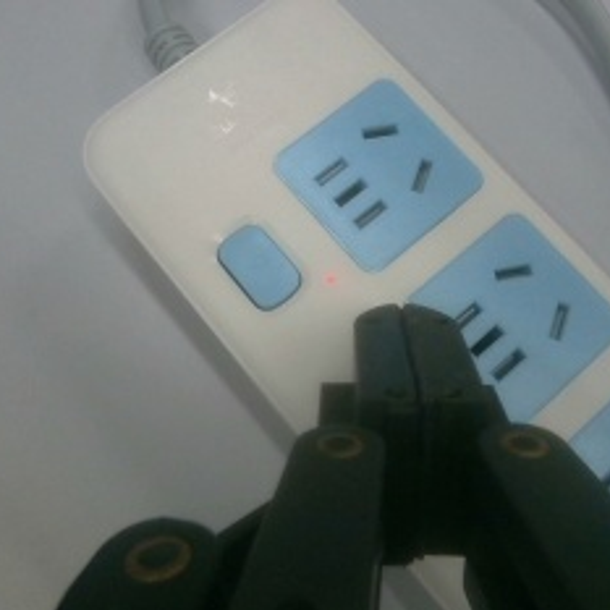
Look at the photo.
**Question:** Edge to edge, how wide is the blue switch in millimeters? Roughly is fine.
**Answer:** ~11 mm

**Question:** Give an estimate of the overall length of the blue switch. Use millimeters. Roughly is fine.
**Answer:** ~18 mm

